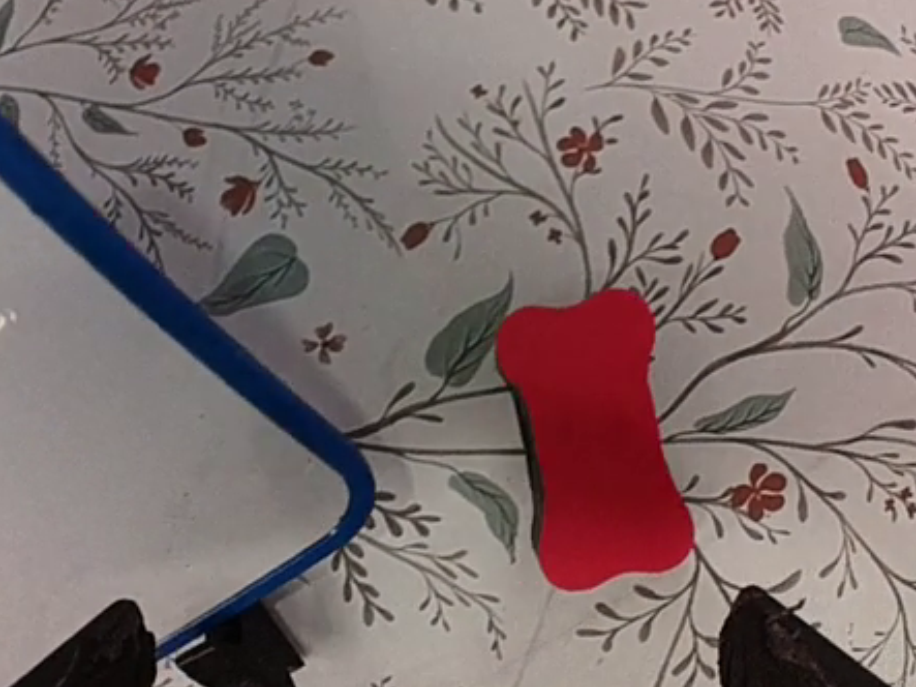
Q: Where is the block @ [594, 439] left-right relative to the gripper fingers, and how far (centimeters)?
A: 3.8 centimeters right
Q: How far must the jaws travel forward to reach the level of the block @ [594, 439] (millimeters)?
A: 64 millimeters
